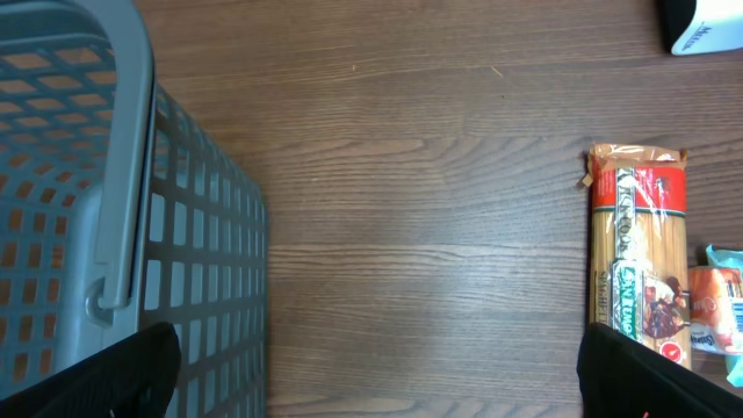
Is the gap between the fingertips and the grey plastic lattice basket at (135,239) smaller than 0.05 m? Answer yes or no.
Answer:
no
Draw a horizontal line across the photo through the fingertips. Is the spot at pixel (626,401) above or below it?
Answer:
below
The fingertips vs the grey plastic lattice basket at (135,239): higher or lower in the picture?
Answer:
lower
